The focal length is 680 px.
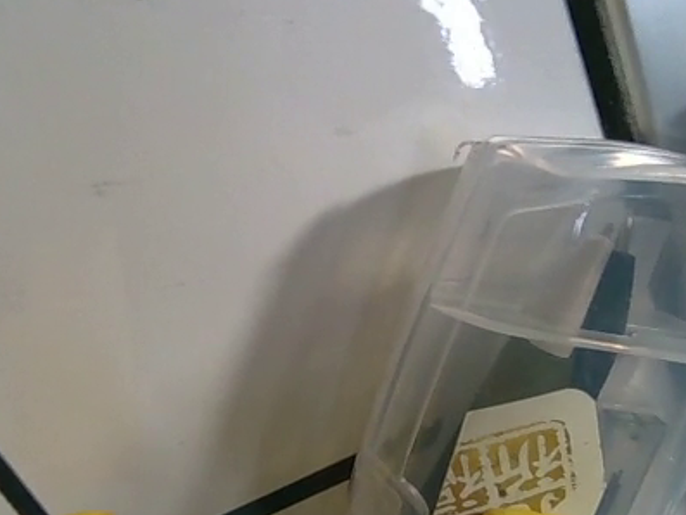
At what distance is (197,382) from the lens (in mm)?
97

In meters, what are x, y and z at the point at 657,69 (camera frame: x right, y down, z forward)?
(0.041, -0.024, 0.094)

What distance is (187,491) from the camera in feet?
0.335

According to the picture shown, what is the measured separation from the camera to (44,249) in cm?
8.7

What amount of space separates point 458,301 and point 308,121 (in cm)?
3.0

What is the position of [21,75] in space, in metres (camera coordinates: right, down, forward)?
(-0.039, -0.022, 0.080)

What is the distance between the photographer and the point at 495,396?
0.085 metres

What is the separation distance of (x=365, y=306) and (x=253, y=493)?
0.115ft

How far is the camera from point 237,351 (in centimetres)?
9.6

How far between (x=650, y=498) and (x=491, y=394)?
0.098 ft

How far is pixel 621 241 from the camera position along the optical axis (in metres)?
0.083

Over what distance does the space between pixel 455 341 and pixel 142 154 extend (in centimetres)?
4.5

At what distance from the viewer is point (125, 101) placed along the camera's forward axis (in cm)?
8.3

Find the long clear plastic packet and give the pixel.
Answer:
[541, 375]

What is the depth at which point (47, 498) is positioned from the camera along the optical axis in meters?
0.098
